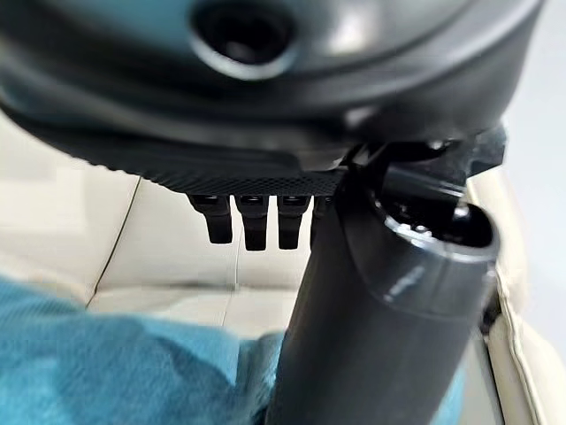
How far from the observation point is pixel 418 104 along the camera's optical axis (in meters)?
0.048

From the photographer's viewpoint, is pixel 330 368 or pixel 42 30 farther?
pixel 330 368

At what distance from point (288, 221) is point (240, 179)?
6.8 cm

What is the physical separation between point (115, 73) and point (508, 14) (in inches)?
2.28

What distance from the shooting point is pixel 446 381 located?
6.5 cm

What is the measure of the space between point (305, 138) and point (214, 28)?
2.2cm

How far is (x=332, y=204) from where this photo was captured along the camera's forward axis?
69mm

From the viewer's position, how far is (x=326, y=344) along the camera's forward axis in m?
0.065

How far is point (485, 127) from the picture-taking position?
5.4cm

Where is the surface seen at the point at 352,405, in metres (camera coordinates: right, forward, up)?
(0.014, 0.069, -0.047)

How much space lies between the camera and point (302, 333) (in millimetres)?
74

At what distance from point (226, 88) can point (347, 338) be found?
0.185 feet

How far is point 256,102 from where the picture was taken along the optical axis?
46 millimetres

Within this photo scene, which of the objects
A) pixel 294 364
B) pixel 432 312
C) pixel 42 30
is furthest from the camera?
pixel 294 364

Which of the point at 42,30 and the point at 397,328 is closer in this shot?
the point at 42,30

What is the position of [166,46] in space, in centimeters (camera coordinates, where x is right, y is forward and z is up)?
(-1.9, 3.9, 2.6)

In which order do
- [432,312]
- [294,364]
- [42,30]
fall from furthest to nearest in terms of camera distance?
1. [294,364]
2. [432,312]
3. [42,30]

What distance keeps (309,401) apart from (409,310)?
0.041 metres

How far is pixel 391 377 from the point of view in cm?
6.2

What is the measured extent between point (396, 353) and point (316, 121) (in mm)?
52

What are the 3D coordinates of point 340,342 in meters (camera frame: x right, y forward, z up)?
(0.010, 0.063, -0.028)

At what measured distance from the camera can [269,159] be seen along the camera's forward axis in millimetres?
58

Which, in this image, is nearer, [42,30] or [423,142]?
[42,30]
